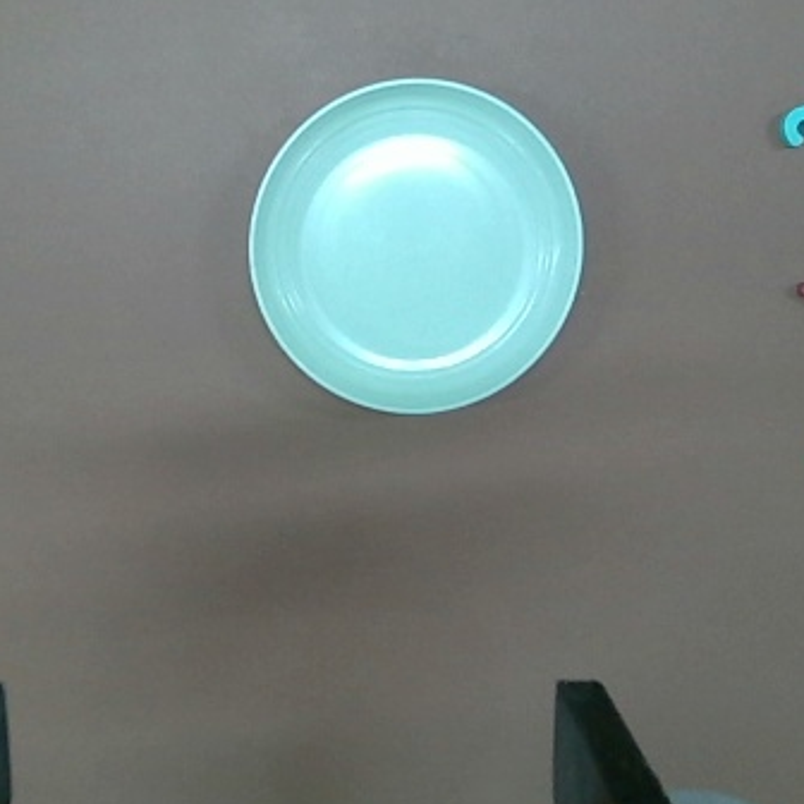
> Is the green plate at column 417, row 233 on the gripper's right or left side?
The answer is right.
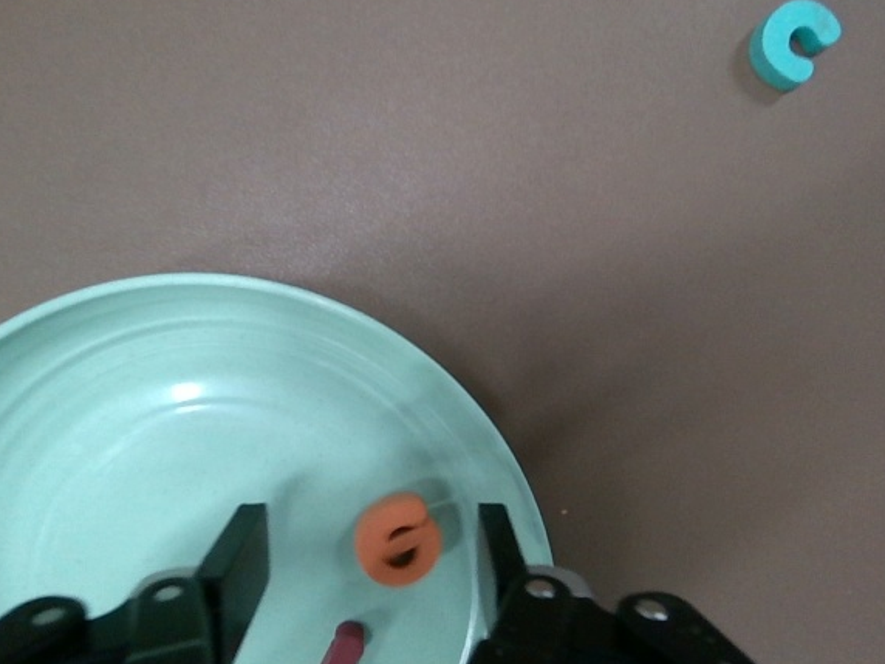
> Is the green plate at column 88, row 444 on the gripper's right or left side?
The answer is left.
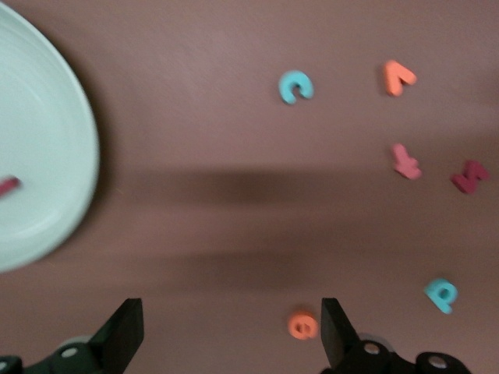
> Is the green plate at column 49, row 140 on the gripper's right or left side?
The answer is left.
